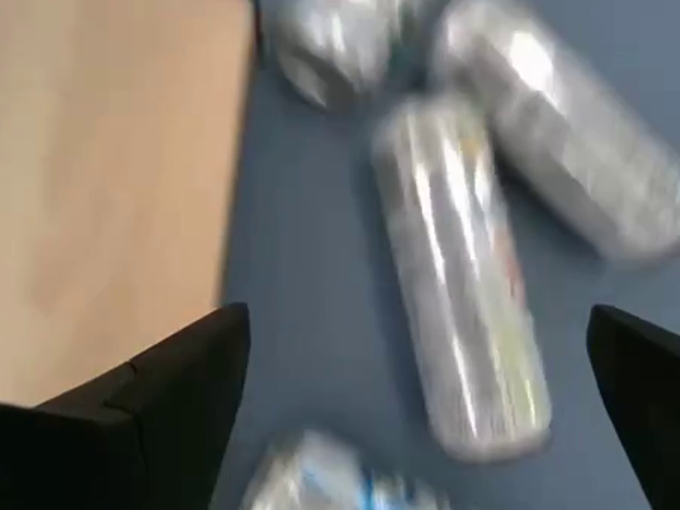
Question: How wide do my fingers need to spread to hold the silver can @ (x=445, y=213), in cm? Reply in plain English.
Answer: A grasp on the silver can @ (x=445, y=213) requires a jaw opening of about 5.2 cm.

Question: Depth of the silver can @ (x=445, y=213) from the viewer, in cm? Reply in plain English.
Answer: From the lens, the silver can @ (x=445, y=213) is about 20.7 cm away.

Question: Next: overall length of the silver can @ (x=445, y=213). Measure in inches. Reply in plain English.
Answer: The estimated length of the silver can @ (x=445, y=213) is 6.2 in.

